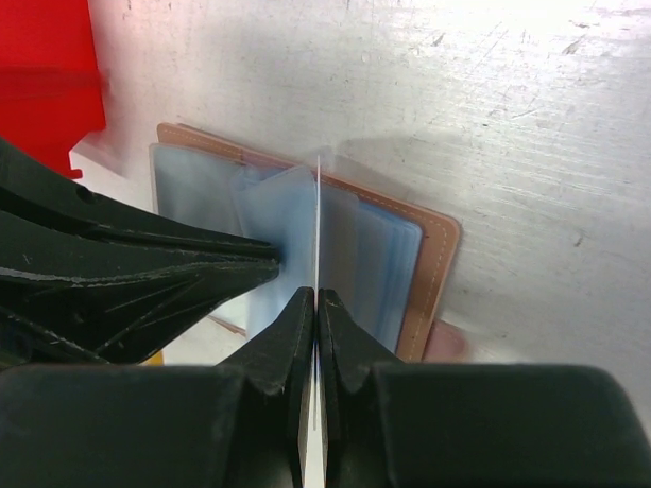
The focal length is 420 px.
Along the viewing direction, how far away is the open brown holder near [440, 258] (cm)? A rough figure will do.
15 cm

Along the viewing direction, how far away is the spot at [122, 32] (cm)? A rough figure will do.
22 cm

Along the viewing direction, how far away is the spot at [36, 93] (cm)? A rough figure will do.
22 cm

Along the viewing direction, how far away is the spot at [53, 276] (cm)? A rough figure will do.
12 cm

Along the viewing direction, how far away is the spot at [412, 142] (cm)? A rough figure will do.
14 cm

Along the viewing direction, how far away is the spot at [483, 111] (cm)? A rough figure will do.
12 cm

